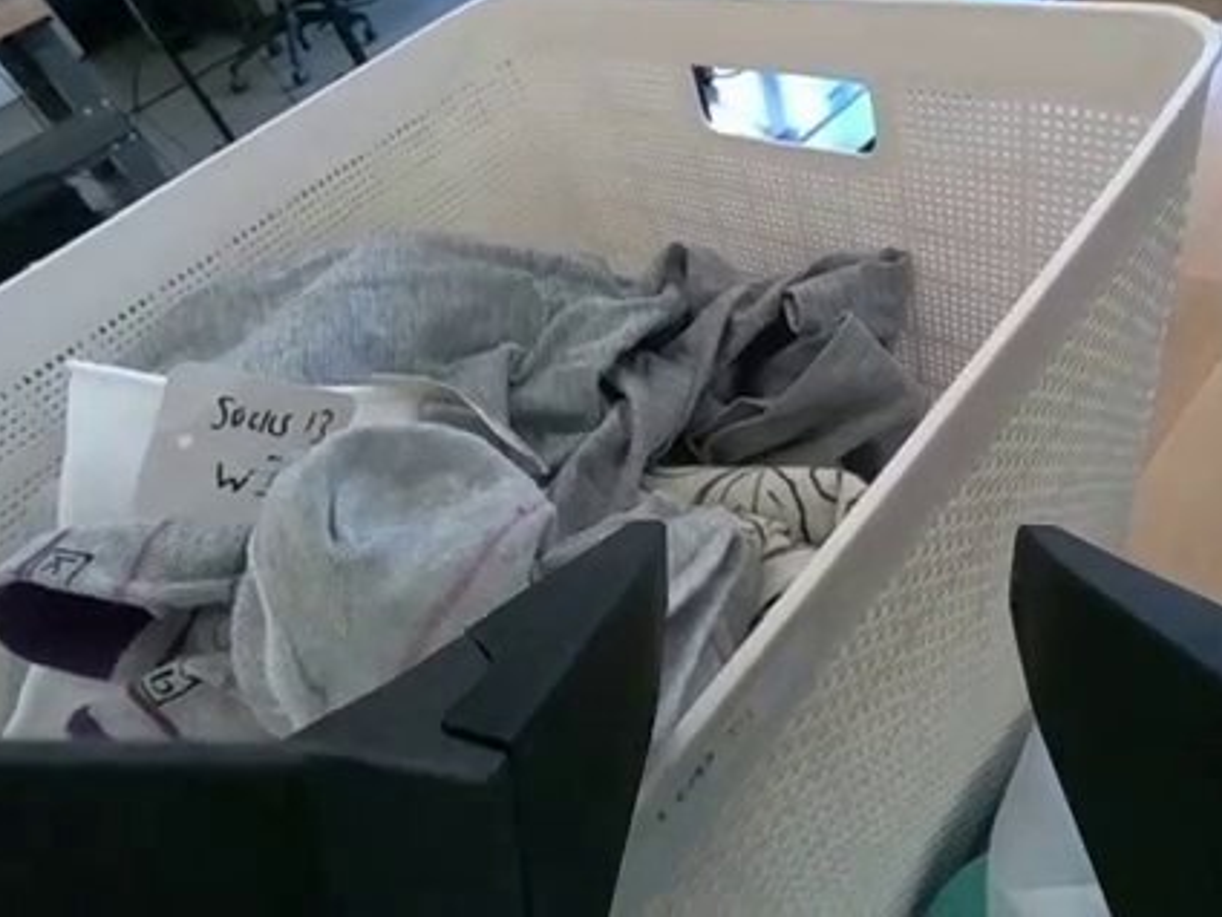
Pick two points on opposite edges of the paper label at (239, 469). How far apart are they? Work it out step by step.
True span ≈ 3.5 cm
Edge pixels: (228, 522), (261, 375)
Span in pixels = √((261 − 228)² + (522 − 375)²) = 151 px
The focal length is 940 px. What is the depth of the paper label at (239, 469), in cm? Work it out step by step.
Depth = focal length × true span ÷ span in pixels = 940 × 3.5 ÷ 151 = 21.8 cm
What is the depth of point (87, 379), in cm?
22.7
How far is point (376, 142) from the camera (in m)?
0.362
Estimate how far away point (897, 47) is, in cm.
27.1
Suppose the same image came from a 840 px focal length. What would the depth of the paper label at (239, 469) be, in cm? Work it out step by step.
Depth = focal length × true span ÷ span in pixels = 840 × 3.5 ÷ 151 = 19.5 cm
